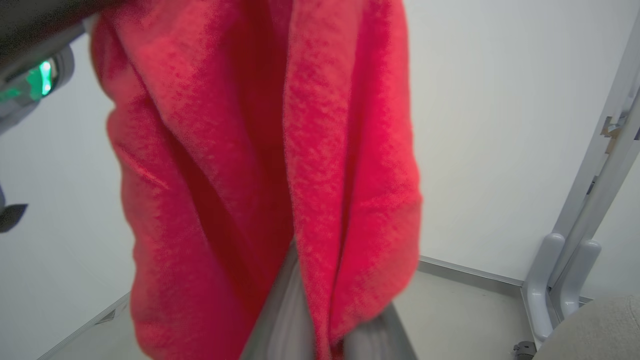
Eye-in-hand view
Of point 532,223 and point 579,88, the lower depth value goes to point 579,88.
A straight line from point 572,92 to point 532,223 would be 27.5 cm long.
When point 522,153 and point 572,92 are compared by distance to the camera, the closer is point 572,92.
